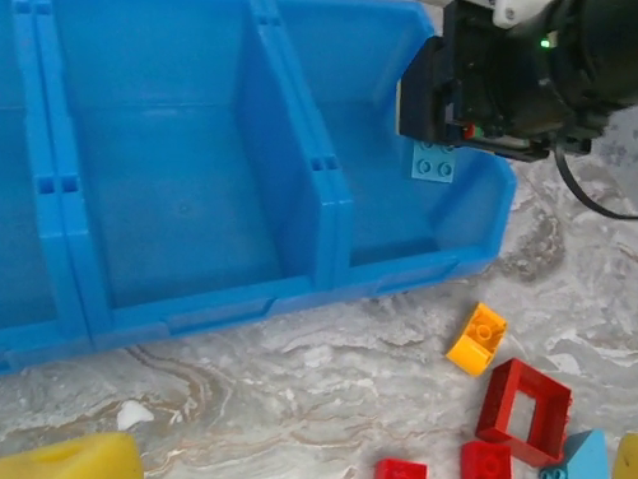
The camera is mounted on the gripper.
In image terms, the vertical direction the orange brick at column 478, row 336 must move to reach the bin at column 301, row 134 is up.
For the bin at column 301, row 134 to get to the orange brick at column 478, row 336, it must be dragged across the image to the right.
